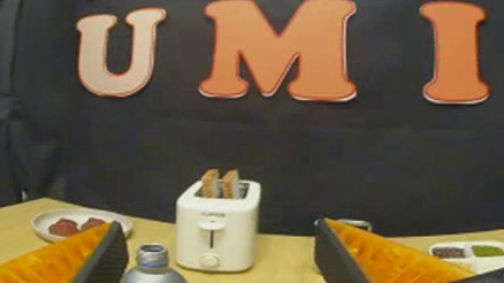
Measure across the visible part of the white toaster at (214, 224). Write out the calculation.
Physical size ≈ 11.9 cm
Endpoints: (176, 223), (257, 227)
Size in the image = sqrt((257 - 176)^2 + (227 - 223)^2) = 81 px
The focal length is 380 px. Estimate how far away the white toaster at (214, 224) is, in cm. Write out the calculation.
Distance from the camera = focal length * physical size / size in the image = 380 * 11.9 / 81 = 55.8 cm
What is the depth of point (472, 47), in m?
0.678
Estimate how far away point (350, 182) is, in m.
0.750
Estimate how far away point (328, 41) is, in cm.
78.9
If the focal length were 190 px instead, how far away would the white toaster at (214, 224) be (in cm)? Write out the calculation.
Distance from the camera = focal length * physical size / size in the image = 190 * 11.9 / 81 = 27.9 cm
